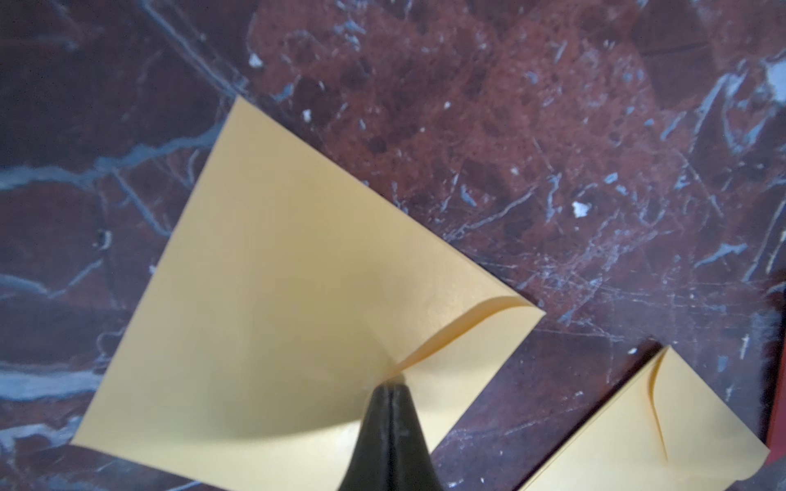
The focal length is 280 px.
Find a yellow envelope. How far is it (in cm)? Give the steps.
Position in the image: (307, 295)
Opposite edges: (156, 270), (459, 416)
Size in the image = √((459 − 156)² + (416 − 270)²) = 336 px
Actual size ≈ 10.9 cm
Depth = focal length × actual size / size in the image = 280 × 10.9 / 336 = 9.1 cm
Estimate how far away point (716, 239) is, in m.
0.101
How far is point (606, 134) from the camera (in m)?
0.084
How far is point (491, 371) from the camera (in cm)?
10.2
